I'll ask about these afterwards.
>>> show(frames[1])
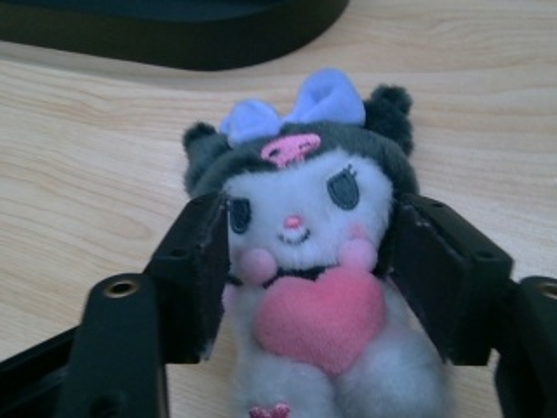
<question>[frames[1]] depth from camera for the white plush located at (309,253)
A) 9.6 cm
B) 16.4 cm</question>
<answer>A</answer>
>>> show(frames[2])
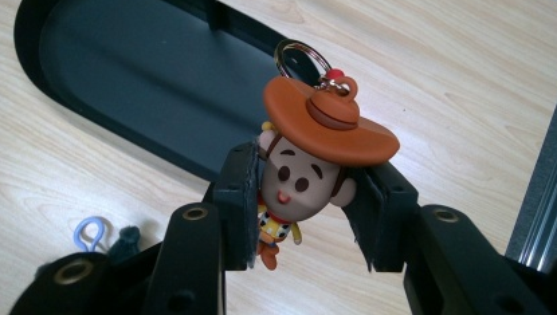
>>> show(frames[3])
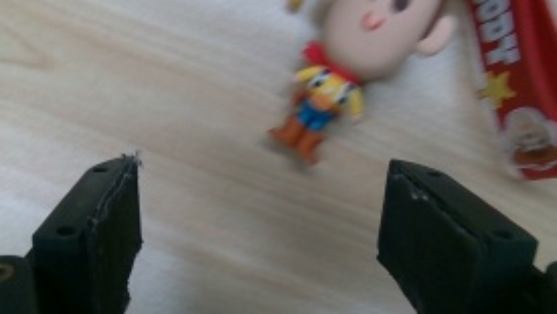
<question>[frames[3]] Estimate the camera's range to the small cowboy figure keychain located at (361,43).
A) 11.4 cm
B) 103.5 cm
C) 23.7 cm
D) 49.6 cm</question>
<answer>A</answer>
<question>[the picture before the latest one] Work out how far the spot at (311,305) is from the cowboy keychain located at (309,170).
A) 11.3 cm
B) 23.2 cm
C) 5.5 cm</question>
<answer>B</answer>
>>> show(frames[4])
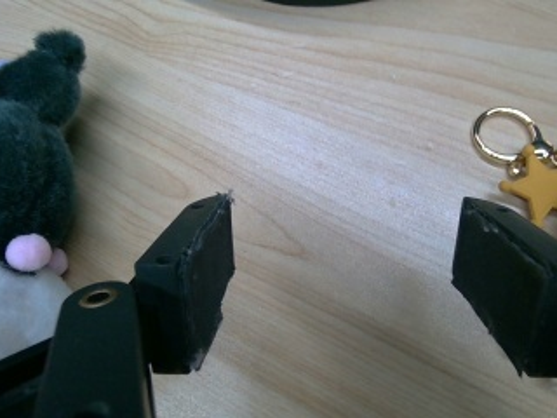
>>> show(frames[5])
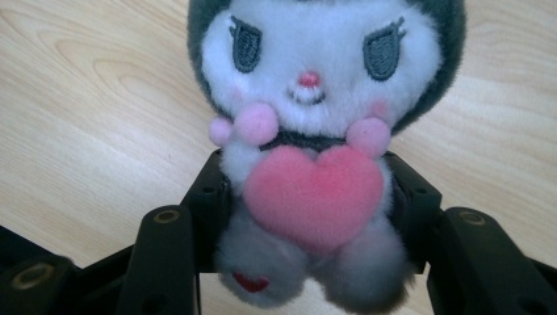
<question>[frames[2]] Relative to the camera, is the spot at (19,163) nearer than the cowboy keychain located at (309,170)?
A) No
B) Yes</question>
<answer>A</answer>
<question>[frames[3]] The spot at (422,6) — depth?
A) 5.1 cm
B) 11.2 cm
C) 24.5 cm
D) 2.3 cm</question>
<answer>B</answer>
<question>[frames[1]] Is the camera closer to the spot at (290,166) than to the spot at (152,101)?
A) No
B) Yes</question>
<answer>B</answer>
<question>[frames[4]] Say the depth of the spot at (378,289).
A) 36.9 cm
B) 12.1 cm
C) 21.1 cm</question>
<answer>B</answer>
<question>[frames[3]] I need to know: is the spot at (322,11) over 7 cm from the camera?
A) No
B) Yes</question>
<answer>B</answer>
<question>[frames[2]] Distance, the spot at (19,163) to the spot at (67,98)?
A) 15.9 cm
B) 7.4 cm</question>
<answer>B</answer>
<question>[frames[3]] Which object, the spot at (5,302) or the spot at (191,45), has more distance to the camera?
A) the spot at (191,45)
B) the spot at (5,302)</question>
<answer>A</answer>
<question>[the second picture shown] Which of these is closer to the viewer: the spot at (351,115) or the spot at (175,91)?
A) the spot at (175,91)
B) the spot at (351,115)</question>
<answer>B</answer>
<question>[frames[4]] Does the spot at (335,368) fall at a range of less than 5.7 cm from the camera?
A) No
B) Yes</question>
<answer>A</answer>
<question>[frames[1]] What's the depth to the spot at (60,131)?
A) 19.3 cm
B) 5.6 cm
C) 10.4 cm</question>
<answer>A</answer>
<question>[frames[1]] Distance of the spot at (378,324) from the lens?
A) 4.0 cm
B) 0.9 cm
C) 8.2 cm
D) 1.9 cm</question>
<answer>C</answer>
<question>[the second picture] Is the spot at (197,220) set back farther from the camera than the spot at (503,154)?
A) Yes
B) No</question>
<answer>B</answer>
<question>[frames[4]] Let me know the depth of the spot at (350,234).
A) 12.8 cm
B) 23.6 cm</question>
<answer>A</answer>
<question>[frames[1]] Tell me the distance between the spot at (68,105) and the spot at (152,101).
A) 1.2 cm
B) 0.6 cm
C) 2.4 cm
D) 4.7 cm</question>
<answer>D</answer>
